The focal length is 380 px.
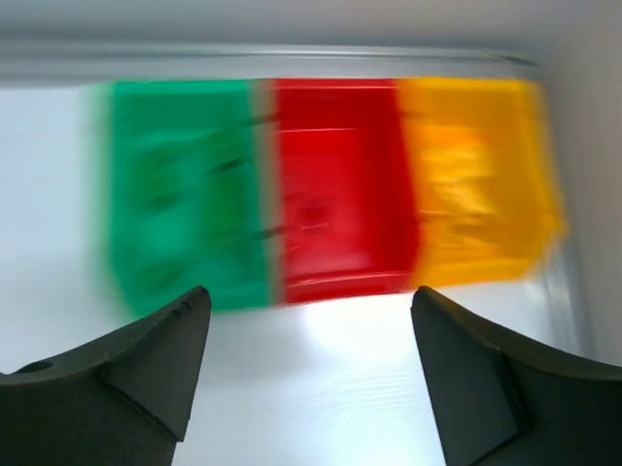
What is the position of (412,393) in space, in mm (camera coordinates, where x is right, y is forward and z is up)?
(91, 357, -149)

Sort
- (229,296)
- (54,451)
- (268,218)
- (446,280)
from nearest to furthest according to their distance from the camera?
(54,451) < (268,218) < (229,296) < (446,280)

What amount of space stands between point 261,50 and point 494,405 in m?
0.409

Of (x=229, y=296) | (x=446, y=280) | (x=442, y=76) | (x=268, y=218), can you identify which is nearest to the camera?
(x=268, y=218)

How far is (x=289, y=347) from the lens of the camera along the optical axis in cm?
34.5

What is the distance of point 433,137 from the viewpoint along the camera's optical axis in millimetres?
395

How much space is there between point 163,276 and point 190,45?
242 millimetres

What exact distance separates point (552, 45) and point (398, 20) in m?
0.201

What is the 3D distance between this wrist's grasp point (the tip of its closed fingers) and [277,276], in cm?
15.4

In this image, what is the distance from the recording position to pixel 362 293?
0.337 metres

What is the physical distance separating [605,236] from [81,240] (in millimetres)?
523

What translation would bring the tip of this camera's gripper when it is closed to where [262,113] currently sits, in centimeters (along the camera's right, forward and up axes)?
(-3.9, 14.5, 11.8)

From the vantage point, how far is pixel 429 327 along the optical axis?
0.419 ft

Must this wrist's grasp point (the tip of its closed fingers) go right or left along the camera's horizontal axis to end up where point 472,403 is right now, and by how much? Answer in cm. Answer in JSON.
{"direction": "right", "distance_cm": 4.1}

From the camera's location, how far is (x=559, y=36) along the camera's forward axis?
445 mm

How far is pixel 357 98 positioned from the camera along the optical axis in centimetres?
32.5

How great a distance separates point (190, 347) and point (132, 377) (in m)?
0.040

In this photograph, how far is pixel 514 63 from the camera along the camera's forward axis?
0.457 metres

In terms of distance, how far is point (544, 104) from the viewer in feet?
1.538

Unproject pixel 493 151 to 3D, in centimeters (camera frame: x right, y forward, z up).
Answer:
(17.7, 37.9, 8.4)

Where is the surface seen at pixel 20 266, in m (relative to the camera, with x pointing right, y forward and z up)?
(-0.251, 0.321, -0.026)

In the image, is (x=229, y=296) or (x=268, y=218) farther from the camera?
(x=229, y=296)

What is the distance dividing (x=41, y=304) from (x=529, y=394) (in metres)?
0.369

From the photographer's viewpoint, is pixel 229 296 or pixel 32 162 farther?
pixel 32 162

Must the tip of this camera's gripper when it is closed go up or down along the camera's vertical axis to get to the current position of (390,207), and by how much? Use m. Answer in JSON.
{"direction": "up", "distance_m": 0.048}

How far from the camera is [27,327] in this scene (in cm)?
31.5

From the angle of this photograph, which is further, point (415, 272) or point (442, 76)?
point (442, 76)
